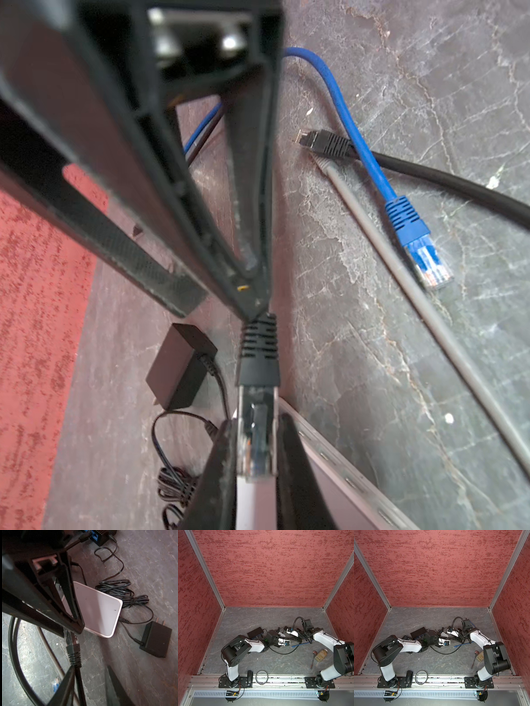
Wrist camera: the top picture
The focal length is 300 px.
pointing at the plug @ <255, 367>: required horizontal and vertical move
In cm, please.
right: 0.1 centimeters and up: 2.1 centimeters
